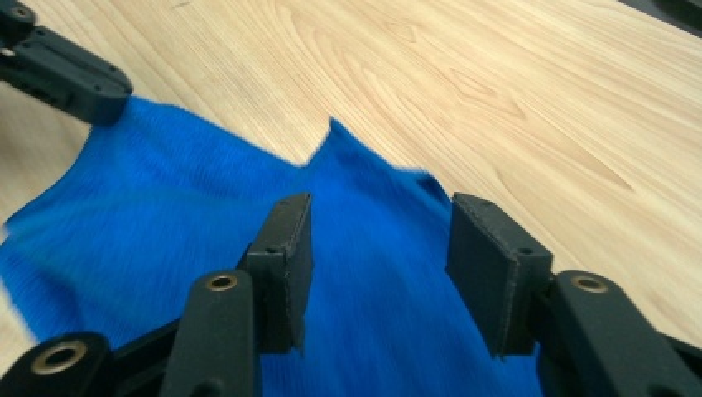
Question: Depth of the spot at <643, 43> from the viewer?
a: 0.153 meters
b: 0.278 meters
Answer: b

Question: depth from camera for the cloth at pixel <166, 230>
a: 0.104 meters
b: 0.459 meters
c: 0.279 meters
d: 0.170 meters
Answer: d

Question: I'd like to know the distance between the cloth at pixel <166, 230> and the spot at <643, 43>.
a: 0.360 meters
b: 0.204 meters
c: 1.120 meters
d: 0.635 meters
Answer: a

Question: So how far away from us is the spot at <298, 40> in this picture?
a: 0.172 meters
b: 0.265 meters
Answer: b

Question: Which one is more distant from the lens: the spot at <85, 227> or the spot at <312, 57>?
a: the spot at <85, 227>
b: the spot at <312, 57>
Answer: b

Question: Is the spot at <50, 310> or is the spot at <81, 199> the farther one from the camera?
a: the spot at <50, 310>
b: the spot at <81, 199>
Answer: b

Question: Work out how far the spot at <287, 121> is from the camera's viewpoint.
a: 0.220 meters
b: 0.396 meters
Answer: a

